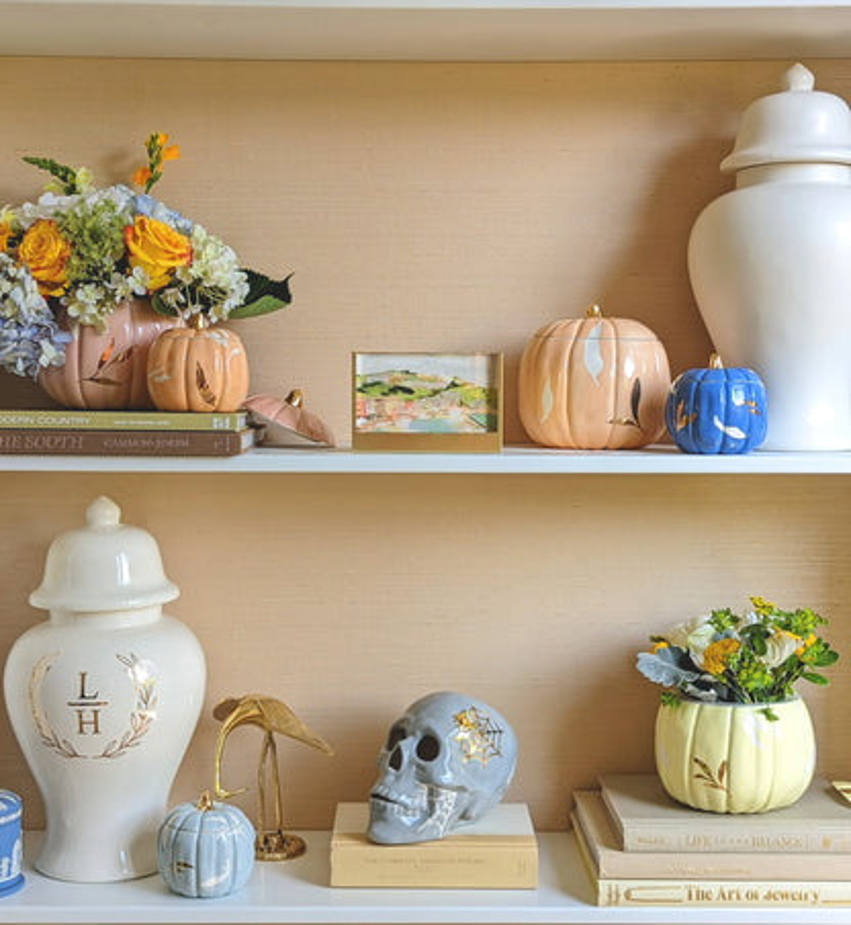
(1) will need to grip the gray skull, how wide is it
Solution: 0.5 ft
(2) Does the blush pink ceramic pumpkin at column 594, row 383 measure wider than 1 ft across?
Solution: Nope
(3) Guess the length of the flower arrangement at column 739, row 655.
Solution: 0.7 ft
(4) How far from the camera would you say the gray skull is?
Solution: 6.6 ft
